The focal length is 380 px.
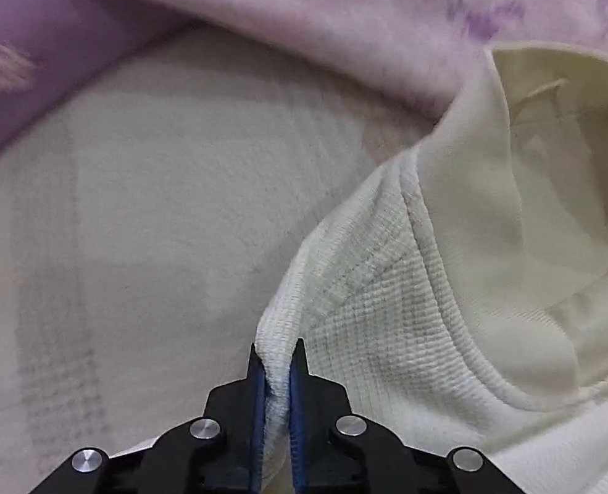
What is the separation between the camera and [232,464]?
0.072 metres

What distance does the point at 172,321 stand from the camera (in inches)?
6.22

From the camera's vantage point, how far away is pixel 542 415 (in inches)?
5.01

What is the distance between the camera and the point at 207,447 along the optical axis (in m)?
0.073

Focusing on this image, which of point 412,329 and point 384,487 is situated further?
point 412,329

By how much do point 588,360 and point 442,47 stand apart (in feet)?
0.535

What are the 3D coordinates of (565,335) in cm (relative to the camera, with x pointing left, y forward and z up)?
(-11.5, 13.4, -3.7)

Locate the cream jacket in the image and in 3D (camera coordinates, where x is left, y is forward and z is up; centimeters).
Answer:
(492,332), at (-7.6, 13.6, -3.3)

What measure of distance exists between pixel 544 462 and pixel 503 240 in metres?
0.099

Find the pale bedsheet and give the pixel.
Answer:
[103,246]

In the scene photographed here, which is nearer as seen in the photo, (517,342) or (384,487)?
(384,487)

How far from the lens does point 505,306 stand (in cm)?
14.0

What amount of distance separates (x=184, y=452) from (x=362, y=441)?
3.9cm

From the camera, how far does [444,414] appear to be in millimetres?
134

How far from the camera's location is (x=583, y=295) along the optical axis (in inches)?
5.55

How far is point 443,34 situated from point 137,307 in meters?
0.204

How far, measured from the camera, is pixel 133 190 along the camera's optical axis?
182 millimetres

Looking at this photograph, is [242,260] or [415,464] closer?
[415,464]

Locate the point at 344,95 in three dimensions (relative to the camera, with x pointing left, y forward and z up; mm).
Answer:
(-22, 187, 79)
